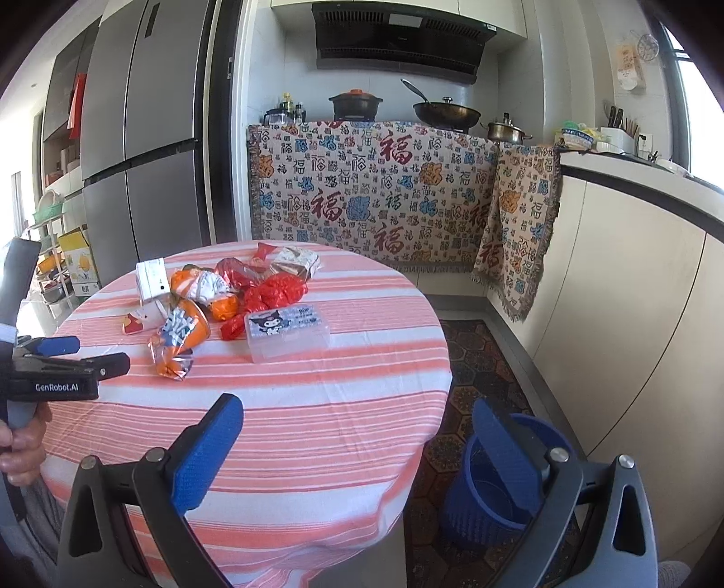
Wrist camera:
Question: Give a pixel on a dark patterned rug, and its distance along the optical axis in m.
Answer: [476, 362], 0.98 m

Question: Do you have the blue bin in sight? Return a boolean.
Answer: True

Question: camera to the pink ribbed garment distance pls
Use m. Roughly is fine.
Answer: I can't tell, because I don't see any pink ribbed garment.

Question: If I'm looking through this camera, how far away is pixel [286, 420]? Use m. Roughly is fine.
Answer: 0.22 m.

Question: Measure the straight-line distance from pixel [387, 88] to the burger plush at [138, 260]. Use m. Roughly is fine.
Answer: The camera can't see the burger plush from here.

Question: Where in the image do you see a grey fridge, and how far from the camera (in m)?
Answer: [145, 149], 0.76 m

